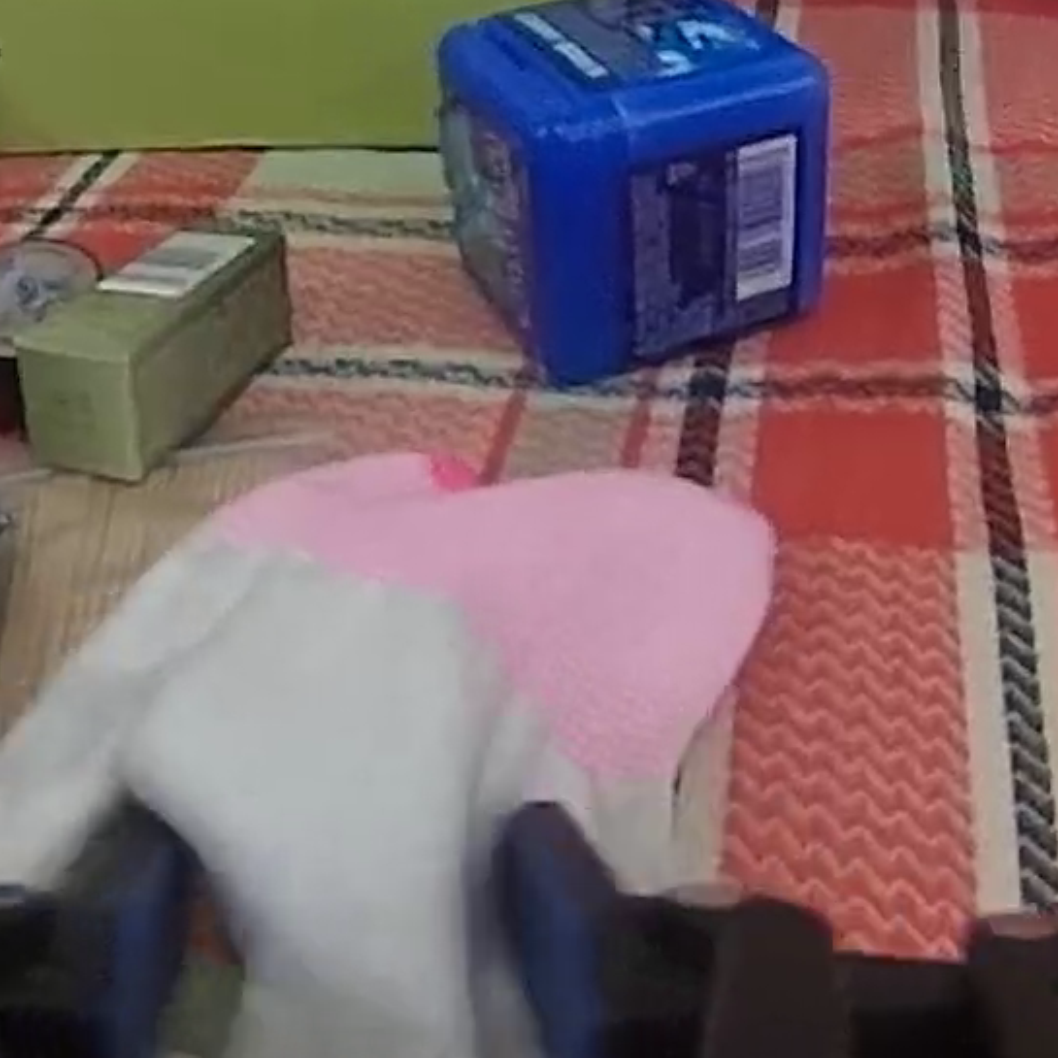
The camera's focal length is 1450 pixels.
<question>The small olive box located at column 136, row 360: how wide? I need it in inches.</question>
<answer>About 1.2 in</answer>
<question>Length of the straight line joining the small olive box located at column 136, row 360 and the blue box located at column 631, row 140? I need it in inches.</question>
<answer>About 3.5 in</answer>
<question>What's the camera depth reading for the blue box located at column 631, row 140? I need it in inches.</question>
<answer>About 9.0 in</answer>
<question>Depth of the small olive box located at column 136, row 360 from the viewer? I need it in inches.</question>
<answer>About 9.2 in</answer>
